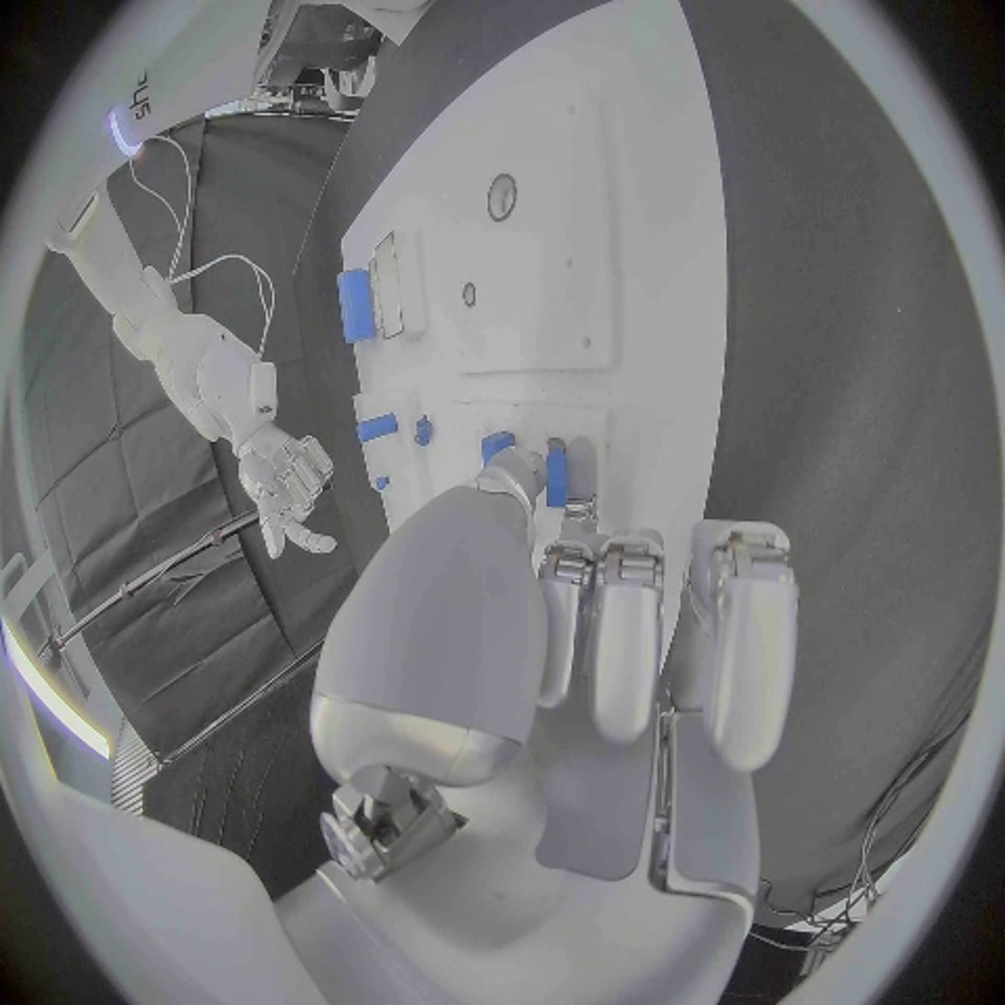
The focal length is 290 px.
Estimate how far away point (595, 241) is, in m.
0.102
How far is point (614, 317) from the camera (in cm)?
11.2
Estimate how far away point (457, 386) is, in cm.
20.0
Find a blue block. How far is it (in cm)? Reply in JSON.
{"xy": [354, 287], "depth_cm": 22.9}
